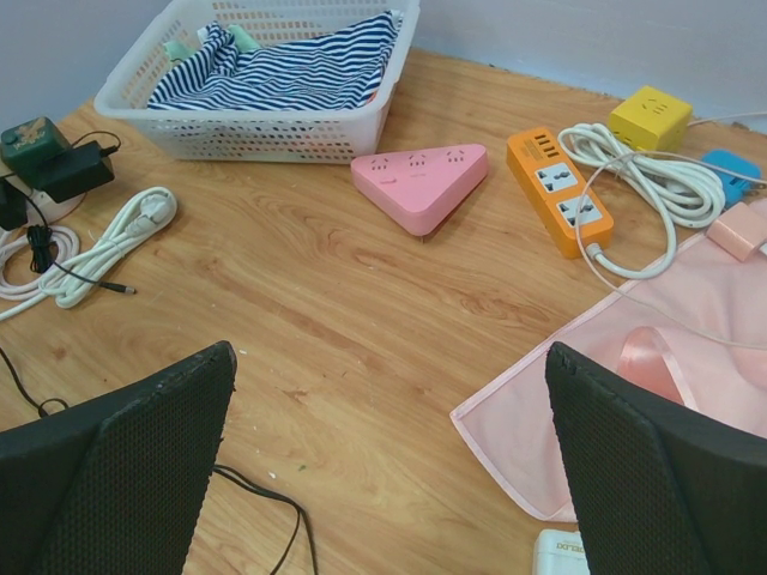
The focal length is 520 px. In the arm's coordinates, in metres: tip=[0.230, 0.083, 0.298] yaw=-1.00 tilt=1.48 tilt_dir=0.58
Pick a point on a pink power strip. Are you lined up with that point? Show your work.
Pink power strip: pixel (416, 182)
Spot straight below the gripper: (441, 534)
Gap right in the image ~ -0.014 m
Gap up in the image ~ 0.325 m
Image right, in the arm's axes = (cos(yaw), sin(yaw)) = (cos(-1.00), sin(-1.00)) = (0.540, -0.841)
Image up, in the arm's axes = (-sin(yaw), cos(yaw)) = (0.841, 0.540)
Move = gap right * image right + gap up * image up = -0.014 * (0.540, -0.841) + 0.325 * (0.841, 0.540) = (0.266, 0.187) m
Target = tip + move = (0.230, 0.083) + (0.266, 0.187) = (0.496, 0.270) m
Distance to move = sqrt(0.266**2 + 0.187**2) = 0.325 m
Lined up (within 0.02 m)? 0.325 >= 0.02, so no
